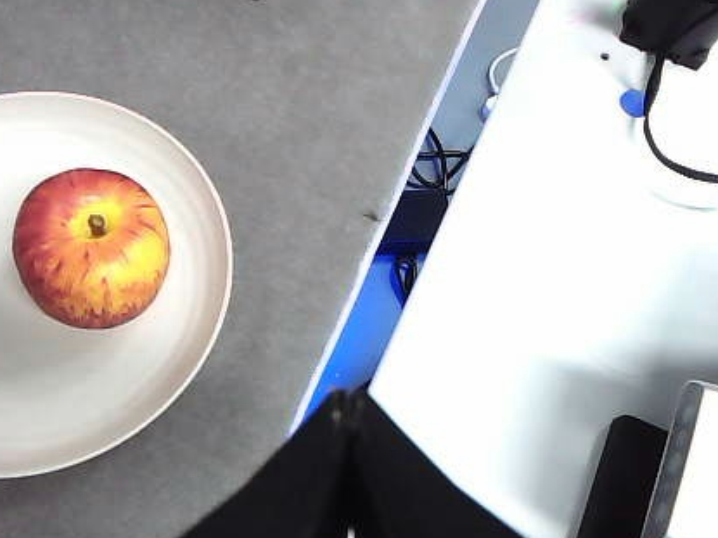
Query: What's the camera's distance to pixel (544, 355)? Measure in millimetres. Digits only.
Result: 428
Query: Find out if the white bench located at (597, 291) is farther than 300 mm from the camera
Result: Yes.
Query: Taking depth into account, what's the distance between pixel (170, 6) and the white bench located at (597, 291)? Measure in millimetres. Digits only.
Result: 305
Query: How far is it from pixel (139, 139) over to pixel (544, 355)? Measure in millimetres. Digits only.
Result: 250
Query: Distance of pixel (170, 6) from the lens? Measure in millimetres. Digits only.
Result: 476
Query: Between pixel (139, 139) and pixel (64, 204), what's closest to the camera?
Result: pixel (64, 204)
